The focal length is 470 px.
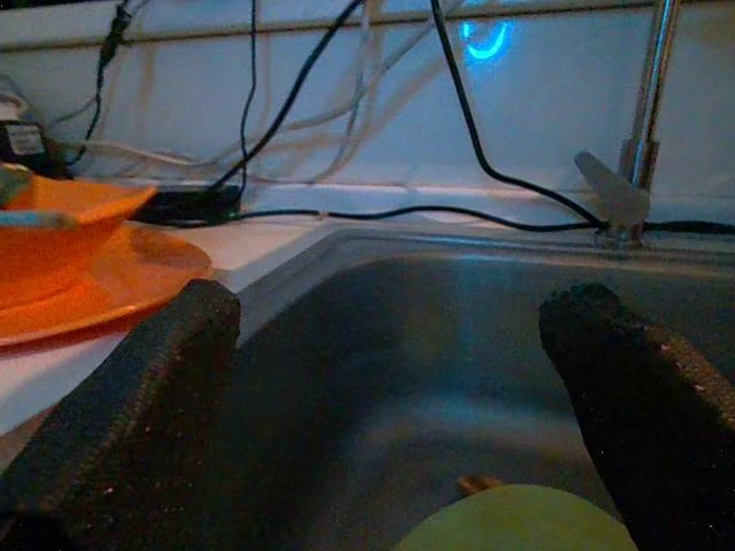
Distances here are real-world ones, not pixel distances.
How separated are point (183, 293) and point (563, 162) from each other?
409 mm

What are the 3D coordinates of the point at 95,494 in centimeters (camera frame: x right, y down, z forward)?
(-3.1, 2.6, 5.1)

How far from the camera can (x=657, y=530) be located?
7.0cm

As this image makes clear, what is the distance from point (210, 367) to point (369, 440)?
33.0 cm

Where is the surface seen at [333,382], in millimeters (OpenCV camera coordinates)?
(-27, 87, 347)

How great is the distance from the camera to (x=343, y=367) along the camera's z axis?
35.8 centimetres

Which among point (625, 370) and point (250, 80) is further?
point (250, 80)

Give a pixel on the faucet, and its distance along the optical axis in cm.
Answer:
(637, 126), 37.0 cm

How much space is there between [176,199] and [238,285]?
9.33 inches

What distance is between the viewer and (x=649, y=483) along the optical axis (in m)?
0.071

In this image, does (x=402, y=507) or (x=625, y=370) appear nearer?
(x=625, y=370)

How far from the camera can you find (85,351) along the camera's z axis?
218 mm

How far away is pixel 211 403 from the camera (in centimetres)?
8.1

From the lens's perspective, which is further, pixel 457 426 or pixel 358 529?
pixel 457 426

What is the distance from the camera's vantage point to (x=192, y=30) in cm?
47.7

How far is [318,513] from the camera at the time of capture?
0.316 meters

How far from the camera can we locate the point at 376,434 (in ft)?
1.278

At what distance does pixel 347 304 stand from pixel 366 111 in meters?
0.210
